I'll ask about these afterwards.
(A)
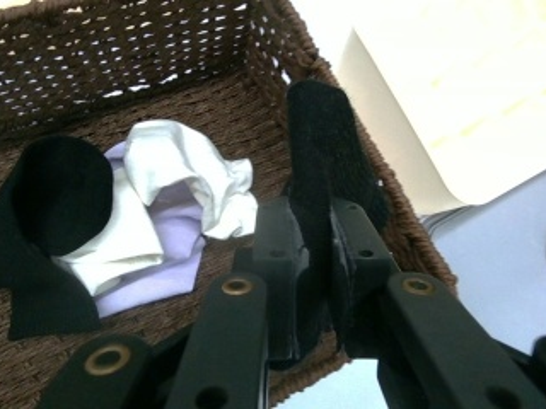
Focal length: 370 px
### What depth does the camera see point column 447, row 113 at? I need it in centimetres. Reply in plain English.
Maybe 39.1 centimeters.

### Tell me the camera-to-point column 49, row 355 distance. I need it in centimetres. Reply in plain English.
Maybe 26.9 centimeters.

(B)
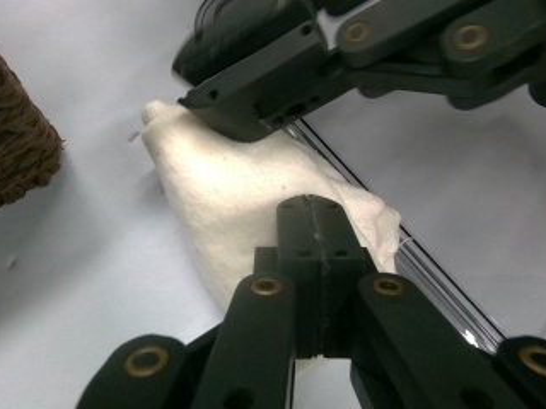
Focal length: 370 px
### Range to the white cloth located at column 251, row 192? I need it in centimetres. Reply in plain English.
Depth: 9.3 centimeters.

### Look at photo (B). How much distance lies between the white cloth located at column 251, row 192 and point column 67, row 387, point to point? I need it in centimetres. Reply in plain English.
I get 7.5 centimeters.

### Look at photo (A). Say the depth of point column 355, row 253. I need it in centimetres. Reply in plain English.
It's 7.8 centimeters away.

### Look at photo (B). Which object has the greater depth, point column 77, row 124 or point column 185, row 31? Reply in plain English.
Point column 185, row 31 is further.

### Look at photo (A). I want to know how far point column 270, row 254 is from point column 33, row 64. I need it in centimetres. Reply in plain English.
Around 25.7 centimeters.

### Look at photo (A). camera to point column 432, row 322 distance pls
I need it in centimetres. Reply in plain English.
Its depth is about 6.2 centimeters.

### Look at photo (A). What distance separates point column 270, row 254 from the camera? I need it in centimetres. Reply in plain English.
8.0 centimeters or so.

